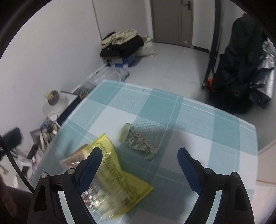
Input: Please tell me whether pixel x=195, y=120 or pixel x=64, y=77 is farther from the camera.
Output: pixel x=64, y=77
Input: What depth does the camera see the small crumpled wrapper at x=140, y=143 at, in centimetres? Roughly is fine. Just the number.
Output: 15
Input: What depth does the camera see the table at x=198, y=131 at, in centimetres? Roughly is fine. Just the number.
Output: 16
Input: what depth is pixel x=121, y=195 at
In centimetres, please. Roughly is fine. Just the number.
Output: 11
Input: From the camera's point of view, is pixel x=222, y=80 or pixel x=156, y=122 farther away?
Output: pixel x=222, y=80
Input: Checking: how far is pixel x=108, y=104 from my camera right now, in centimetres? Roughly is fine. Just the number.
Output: 22
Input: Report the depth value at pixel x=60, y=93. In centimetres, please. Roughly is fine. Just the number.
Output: 72
